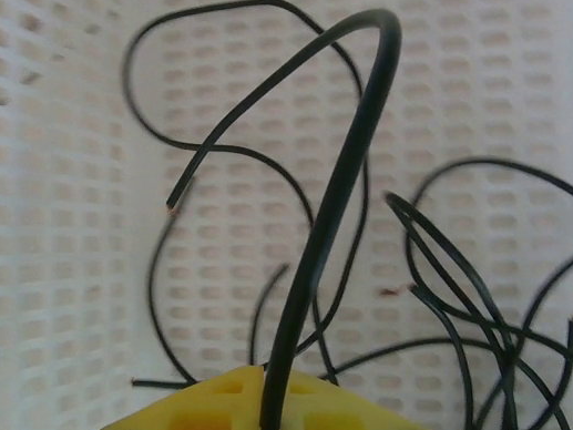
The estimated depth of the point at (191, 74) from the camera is 20.5 cm.
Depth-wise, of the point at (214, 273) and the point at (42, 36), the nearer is the point at (42, 36).
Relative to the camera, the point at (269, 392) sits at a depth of 6.6 cm.
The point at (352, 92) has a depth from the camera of 19.3 cm.
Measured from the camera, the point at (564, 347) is 16.9 cm away.
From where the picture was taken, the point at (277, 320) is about 19.2 cm away.
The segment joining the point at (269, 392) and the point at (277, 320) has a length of 12.8 cm.
